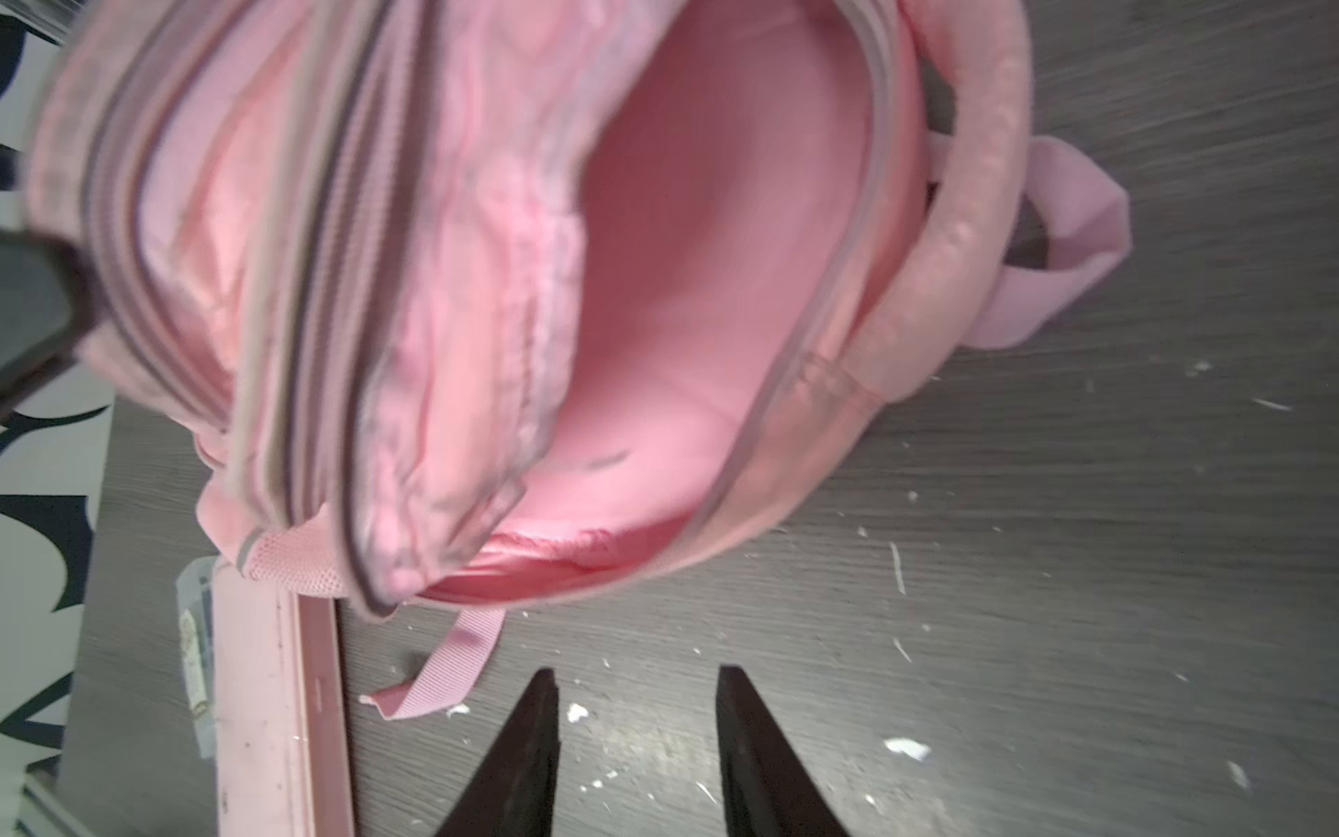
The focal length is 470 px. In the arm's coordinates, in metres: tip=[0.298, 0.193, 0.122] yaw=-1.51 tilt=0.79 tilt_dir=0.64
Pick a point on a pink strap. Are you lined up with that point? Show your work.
Pink strap: at (1081, 201)
Spot straight below the gripper: (637, 689)
Gap right in the picture ≈ 0.112 m
Gap up in the picture ≈ 0.129 m
Picture right, in the arm's axes = (cos(yaw), sin(yaw)) = (cos(-1.51), sin(-1.51)) = (0.061, -0.998)
Picture up, in the arm's axes = (-sin(yaw), cos(yaw)) = (0.998, 0.061)
Move = gap right · picture right + gap up · picture up = 0.112 · (0.061, -0.998) + 0.129 · (0.998, 0.061) = (0.136, -0.104) m
Goal = tip + move = (0.298, 0.193) + (0.136, -0.104) = (0.434, 0.089) m
Distance to move = √(0.136² + (-0.104)²) = 0.171 m
Lined up (within 0.02 m)? 0.171 ≥ 0.02, so no
